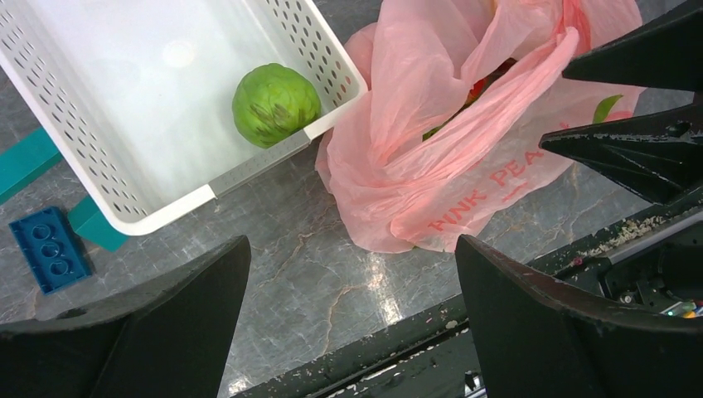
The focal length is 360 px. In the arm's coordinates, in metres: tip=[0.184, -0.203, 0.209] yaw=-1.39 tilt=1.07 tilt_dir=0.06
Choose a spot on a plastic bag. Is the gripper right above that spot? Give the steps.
Plastic bag: at (420, 191)
Where the gripper would land: (306, 256)
Offset right in the picture ≈ 0.062 m
Offset up in the picture ≈ 0.040 m
Picture right, in the arm's axes = (cos(yaw), sin(yaw)) = (cos(-1.39), sin(-1.39)) = (0.180, -0.984)
Picture up, in the arm's axes = (-sin(yaw), cos(yaw)) = (0.984, 0.180)
Move = offset right × picture right + offset up × picture up = 0.062 × (0.180, -0.984) + 0.040 × (0.984, 0.180) = (0.051, -0.054) m
Goal = tip + move = (0.184, -0.203) + (0.051, -0.054) = (0.235, -0.257) m
Distance to move = √(0.051² + (-0.054)²) = 0.074 m
Lined up (within 0.02 m)? 0.074 ≥ 0.02, so no
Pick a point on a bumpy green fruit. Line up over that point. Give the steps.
Bumpy green fruit: at (277, 105)
Where the gripper would land: (306, 256)
Offset right in the picture ≈ -0.033 m
Offset up in the picture ≈ 0.113 m
Picture right, in the arm's axes = (cos(yaw), sin(yaw)) = (cos(-1.39), sin(-1.39)) = (0.180, -0.984)
Picture up, in the arm's axes = (-sin(yaw), cos(yaw)) = (0.984, 0.180)
Move = offset right × picture right + offset up × picture up = -0.033 × (0.180, -0.984) + 0.113 × (0.984, 0.180) = (0.105, 0.053) m
Goal = tip + move = (0.184, -0.203) + (0.105, 0.053) = (0.289, -0.150) m
Distance to move = √(0.105² + 0.053²) = 0.118 m
Lined up before moving (within 0.02 m)? 0.118 ≥ 0.02, so no
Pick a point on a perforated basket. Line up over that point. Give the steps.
Perforated basket: at (125, 70)
Where the gripper would land: (306, 256)
Offset right in the picture ≈ -0.168 m
Offset up in the picture ≈ 0.164 m
Picture right, in the arm's axes = (cos(yaw), sin(yaw)) = (cos(-1.39), sin(-1.39)) = (0.180, -0.984)
Picture up, in the arm's axes = (-sin(yaw), cos(yaw)) = (0.984, 0.180)
Move = offset right × picture right + offset up × picture up = -0.168 × (0.180, -0.984) + 0.164 × (0.984, 0.180) = (0.131, 0.195) m
Goal = tip + move = (0.184, -0.203) + (0.131, 0.195) = (0.315, -0.008) m
Distance to move = √(0.131² + 0.195²) = 0.235 m
Lined up before moving (within 0.02 m)? 0.235 ≥ 0.02, so no
